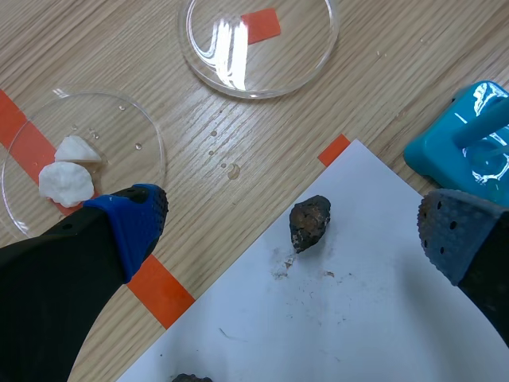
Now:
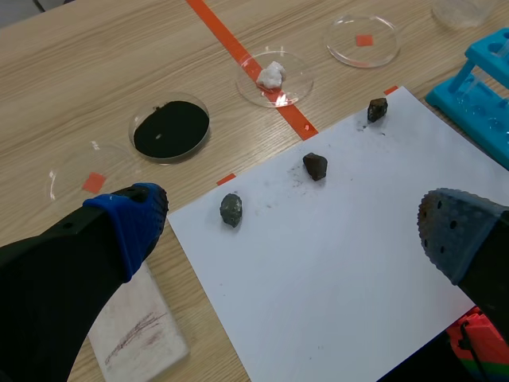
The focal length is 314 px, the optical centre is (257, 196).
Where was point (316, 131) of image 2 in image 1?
[189, 298]
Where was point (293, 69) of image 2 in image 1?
[118, 138]
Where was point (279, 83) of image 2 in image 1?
[89, 191]
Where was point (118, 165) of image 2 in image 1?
out of view
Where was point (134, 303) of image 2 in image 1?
out of view
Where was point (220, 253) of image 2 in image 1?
out of view
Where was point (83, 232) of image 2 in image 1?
on the gripper
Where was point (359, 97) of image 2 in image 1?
[271, 181]
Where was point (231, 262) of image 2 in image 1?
out of view
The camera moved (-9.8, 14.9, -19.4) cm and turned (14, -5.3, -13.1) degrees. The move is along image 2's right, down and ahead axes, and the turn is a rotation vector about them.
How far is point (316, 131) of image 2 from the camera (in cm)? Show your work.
Match in image 1: (189, 298)
Lens distortion: small
Corrected for the turn = (189, 298) rotated by (-14, 5.3, 13.1) degrees = (181, 371)
Shift in y = 371 − 131 = 240 px
Pixels from centre = 371 − 196 = 175 px
Depth = (focal length × move down − pixels from centre × move ahead) / shift = (314 × 14.9 − 175 × (-19.4)) / 240 = (4678.6 − (-3395)) / 240 = 8073.6 / 240 = 33.6 cm
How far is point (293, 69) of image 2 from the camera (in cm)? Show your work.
Match in image 1: (118, 138)
Lens distortion: small
Corrected for the turn = (118, 138) rotated by (-14, 5.3, 13.1) degrees = (161, 190)
Shift in x = 161 − 293 = -132 px
Pixels from centre = 161 − 257 = -96 px
Depth = (focal length × move right − pixels from centre × move ahead) / shift = (314 × (-9.8) − (-96) × (-19.4)) / (-132) = (-3077.2 − 1862.4) / (-132) = -4939.6 / (-132) = 37.4 cm
